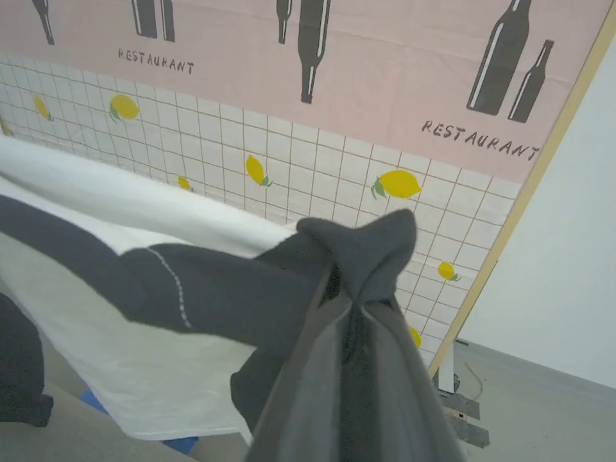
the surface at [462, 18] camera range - 39.0 centimeters
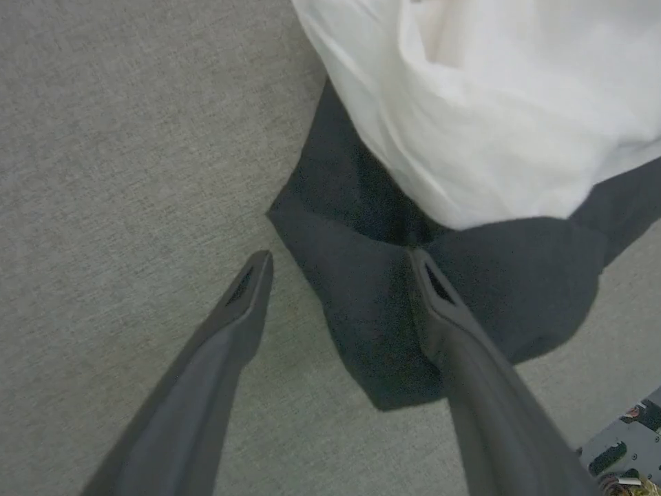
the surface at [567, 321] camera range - 11.0 centimeters
